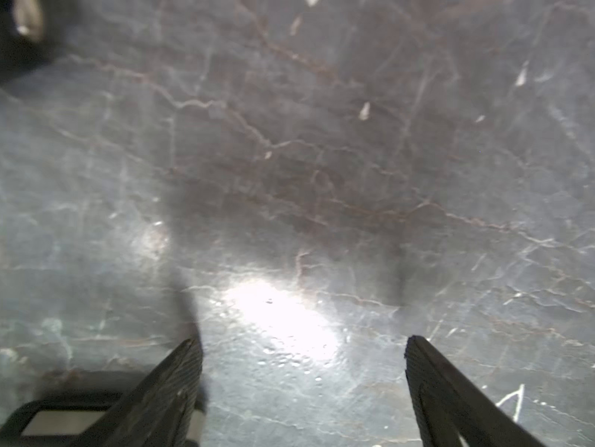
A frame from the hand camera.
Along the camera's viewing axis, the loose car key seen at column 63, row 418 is 9 cm out.
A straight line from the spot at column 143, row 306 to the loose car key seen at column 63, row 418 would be 5 cm long.
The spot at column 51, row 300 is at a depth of 8 cm.
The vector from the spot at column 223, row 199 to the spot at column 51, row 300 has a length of 6 cm.
